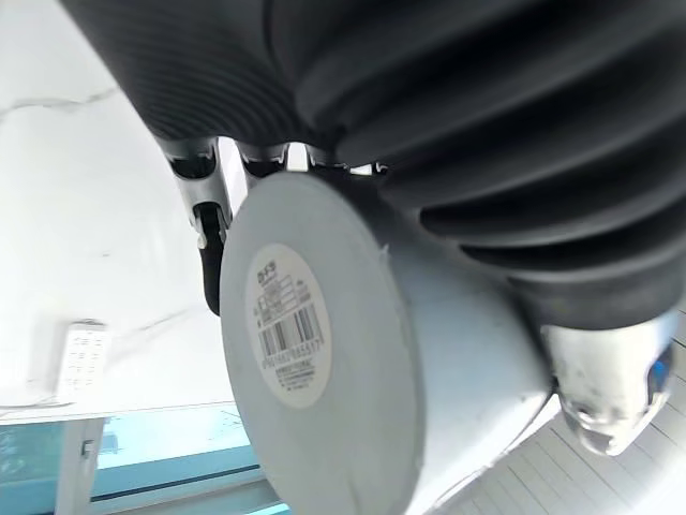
Prompt: Where in the image do you see the barcode label, and how far from the camera (in cm)?
Response: (286, 338), 10 cm

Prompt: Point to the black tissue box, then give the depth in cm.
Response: black tissue box not found

Prompt: I want to know how far the point at (68, 96) is from the camera. Answer in cm. No need to be exact. Number only.
Response: 39

Prompt: How much distance separates the camera from the point at (87, 34), in cm? No need to be exact. Number only.
Response: 7

